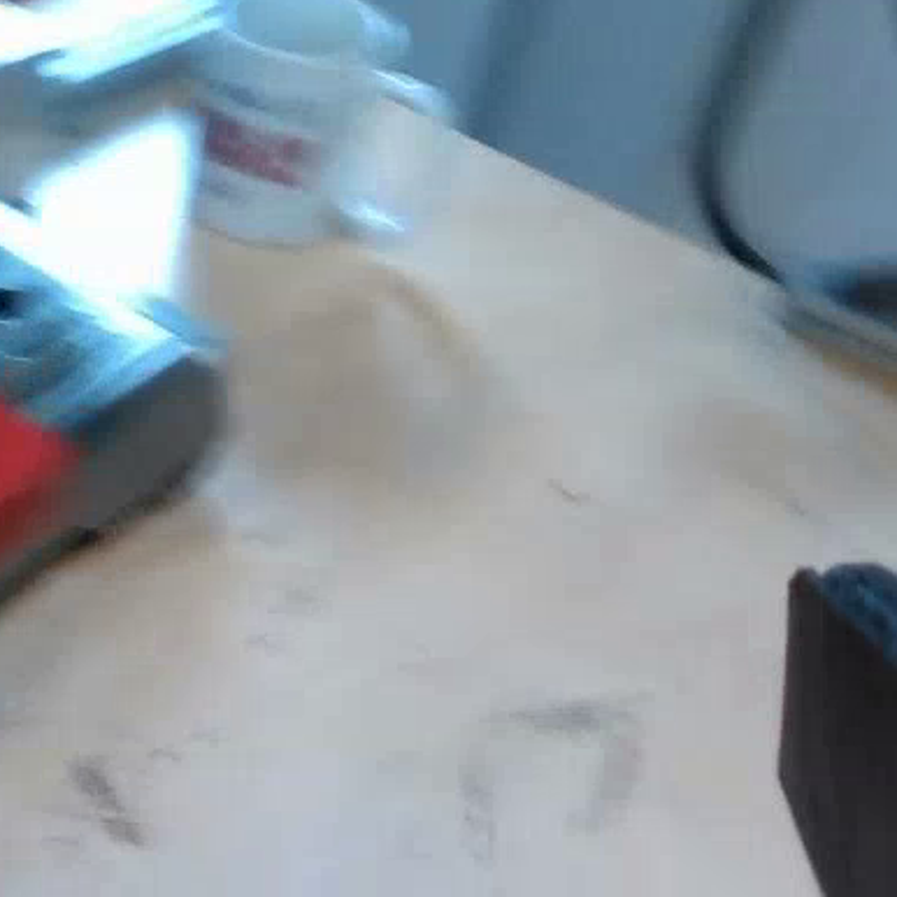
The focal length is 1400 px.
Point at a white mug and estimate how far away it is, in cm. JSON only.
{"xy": [293, 77], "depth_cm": 59.3}
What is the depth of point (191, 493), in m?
0.501
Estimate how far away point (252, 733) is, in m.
0.423
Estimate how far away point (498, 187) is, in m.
0.718
